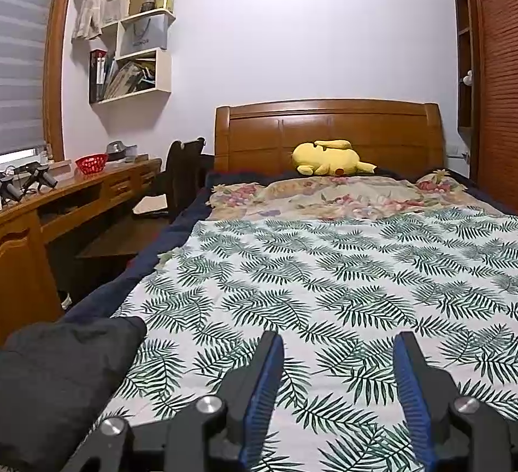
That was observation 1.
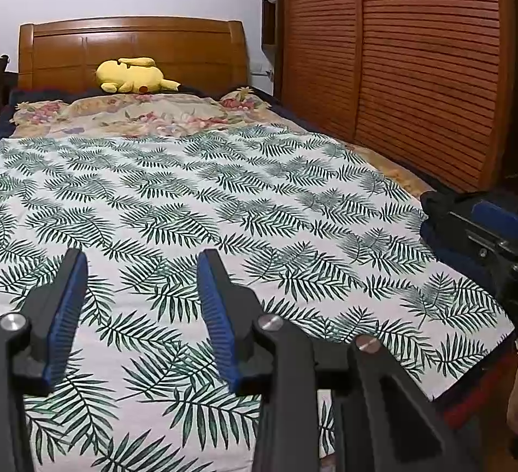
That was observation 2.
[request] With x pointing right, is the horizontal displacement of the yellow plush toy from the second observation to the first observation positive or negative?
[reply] positive
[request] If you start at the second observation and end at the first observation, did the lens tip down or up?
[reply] up
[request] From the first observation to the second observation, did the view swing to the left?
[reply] no
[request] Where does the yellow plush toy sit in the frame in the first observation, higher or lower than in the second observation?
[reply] lower
